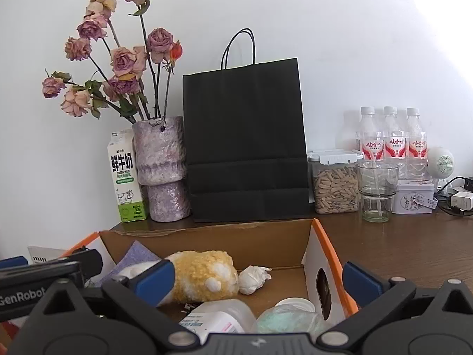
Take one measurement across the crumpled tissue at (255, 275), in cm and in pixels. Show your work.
Actual size: about 3.2 cm
Edge pixels: (255, 265), (255, 291)
Size in pixels = 291 - 265 = 26 px
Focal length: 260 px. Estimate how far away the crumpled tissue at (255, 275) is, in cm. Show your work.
Distance from the camera = focal length * actual size / size in pixels = 260 * 3.2 / 26 = 32.0 cm
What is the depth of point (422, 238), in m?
0.38
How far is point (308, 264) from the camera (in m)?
0.32
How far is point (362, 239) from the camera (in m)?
0.42
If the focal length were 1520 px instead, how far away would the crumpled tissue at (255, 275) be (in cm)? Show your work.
Distance from the camera = focal length * actual size / size in pixels = 1520 * 3.2 / 26 = 187.1 cm
